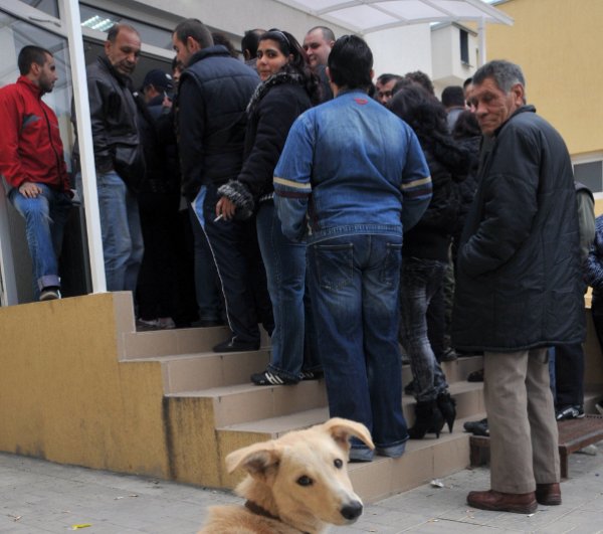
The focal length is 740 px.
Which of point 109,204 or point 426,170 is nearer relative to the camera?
point 426,170

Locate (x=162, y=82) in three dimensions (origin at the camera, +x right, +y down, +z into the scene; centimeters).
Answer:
(-135, -178, 712)

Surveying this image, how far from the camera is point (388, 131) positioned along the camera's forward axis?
4.54 m

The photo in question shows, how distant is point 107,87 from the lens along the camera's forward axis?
5.84m

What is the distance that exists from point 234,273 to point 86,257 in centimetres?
145

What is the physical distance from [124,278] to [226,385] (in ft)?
4.47

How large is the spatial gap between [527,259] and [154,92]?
4.34 metres

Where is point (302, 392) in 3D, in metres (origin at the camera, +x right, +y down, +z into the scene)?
(0.00, 0.90, 5.27)

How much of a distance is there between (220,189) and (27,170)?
2.11m

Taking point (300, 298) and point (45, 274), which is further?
point (45, 274)

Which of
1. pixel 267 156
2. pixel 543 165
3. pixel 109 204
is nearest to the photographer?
pixel 543 165

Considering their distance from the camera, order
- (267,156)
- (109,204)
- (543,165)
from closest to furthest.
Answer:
(543,165)
(267,156)
(109,204)

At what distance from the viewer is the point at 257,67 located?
534cm

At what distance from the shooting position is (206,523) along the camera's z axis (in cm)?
304

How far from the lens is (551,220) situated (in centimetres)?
418

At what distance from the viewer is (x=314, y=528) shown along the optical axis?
3.08 m

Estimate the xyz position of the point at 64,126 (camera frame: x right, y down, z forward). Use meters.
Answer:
(-2.08, -1.24, 6.46)

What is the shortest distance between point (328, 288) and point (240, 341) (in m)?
1.37

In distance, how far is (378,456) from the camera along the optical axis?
15.0 feet

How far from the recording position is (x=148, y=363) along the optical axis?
5172mm

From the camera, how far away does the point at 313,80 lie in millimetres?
5254

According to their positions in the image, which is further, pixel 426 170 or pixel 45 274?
pixel 45 274

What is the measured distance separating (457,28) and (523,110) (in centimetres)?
2392
